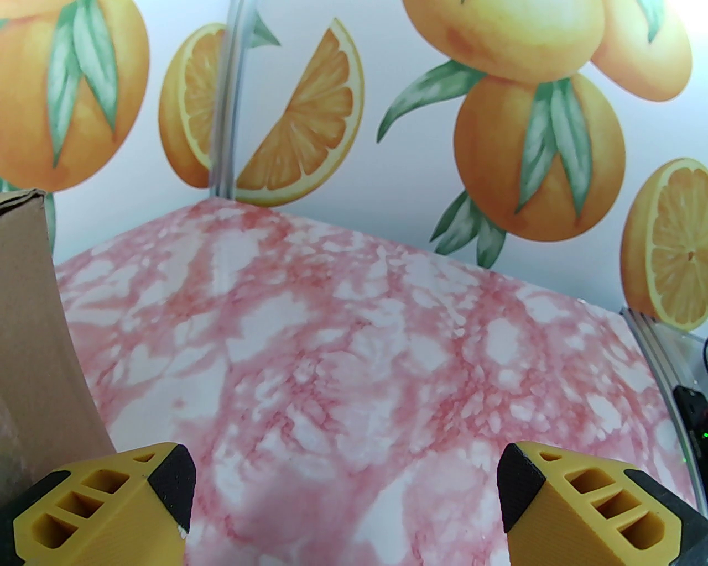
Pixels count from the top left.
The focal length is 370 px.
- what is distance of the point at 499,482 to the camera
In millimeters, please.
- Approximately 90mm.
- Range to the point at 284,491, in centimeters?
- Approximately 17.8cm.
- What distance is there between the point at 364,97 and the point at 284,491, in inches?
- Approximately 20.3in.
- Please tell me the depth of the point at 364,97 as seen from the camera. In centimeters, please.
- Approximately 50.5cm.
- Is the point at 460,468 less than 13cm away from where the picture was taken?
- Nope.
